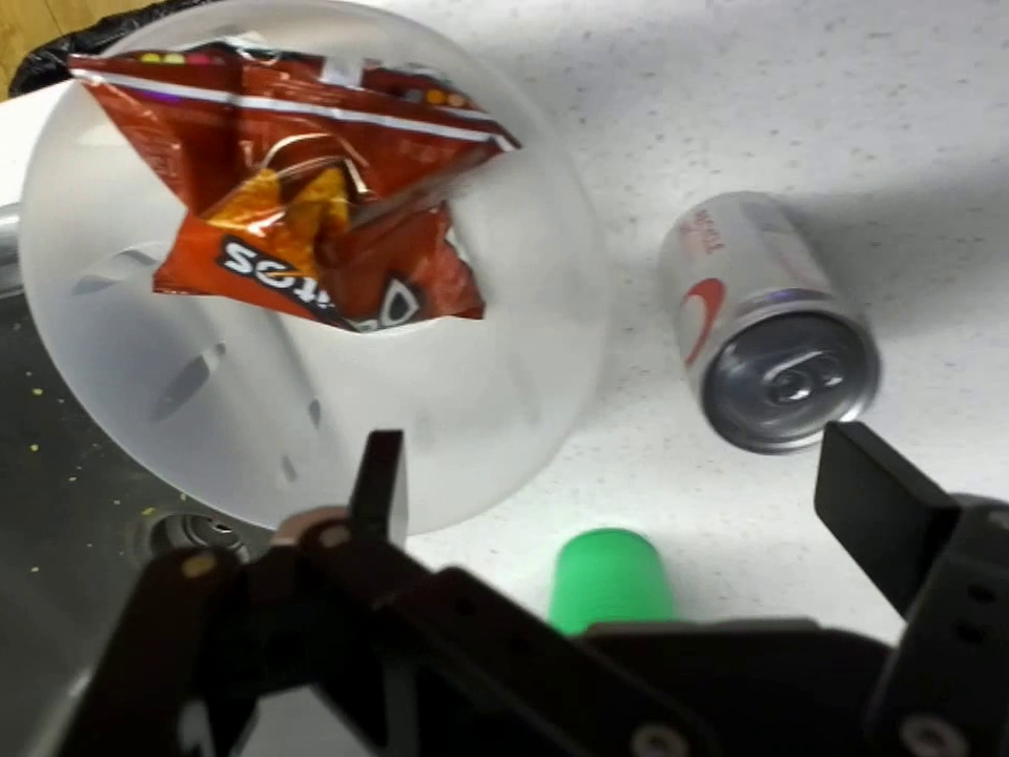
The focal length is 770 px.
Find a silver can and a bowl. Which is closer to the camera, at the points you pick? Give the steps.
Silver can: at (771, 332), depth ≈ 23.1 cm
Bowl: at (239, 392), depth ≈ 33.8 cm
Depths: 23.1 < 33.8
Closer to the camera: silver can
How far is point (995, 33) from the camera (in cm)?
27.4
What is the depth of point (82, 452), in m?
0.59
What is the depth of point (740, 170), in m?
0.31
